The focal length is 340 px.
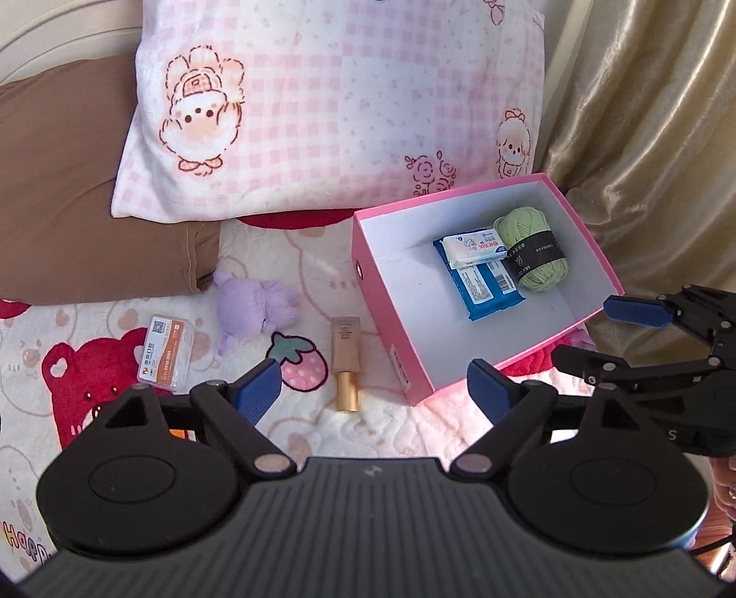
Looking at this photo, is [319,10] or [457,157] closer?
[319,10]

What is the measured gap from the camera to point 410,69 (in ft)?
1.261

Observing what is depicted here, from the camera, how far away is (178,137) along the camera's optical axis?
29.9 cm

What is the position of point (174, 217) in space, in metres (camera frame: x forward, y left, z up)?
(0.353, 0.231, 0.077)

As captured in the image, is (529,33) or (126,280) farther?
(529,33)

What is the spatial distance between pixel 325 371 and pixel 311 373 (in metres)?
0.017

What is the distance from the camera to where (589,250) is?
1.232ft

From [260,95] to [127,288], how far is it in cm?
29.7

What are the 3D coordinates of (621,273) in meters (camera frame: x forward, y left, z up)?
(0.612, -0.552, 0.021)

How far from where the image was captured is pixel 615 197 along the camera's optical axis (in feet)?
1.818

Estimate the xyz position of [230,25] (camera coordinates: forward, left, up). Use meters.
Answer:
(0.265, 0.149, 0.273)

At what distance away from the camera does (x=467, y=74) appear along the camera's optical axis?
40.7cm

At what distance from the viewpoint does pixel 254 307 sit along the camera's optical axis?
375 millimetres

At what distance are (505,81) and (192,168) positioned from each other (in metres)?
0.453

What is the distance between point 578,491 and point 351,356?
13.13 inches

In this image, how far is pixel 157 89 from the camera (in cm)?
26.9

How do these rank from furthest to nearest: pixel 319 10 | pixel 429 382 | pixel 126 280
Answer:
pixel 126 280
pixel 319 10
pixel 429 382

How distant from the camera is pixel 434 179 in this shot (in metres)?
0.464

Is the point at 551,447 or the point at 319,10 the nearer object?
the point at 551,447

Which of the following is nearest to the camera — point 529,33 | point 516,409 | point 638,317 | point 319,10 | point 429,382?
point 516,409

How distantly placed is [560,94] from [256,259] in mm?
639

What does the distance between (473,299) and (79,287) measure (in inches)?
21.08

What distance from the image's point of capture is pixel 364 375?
0.386m
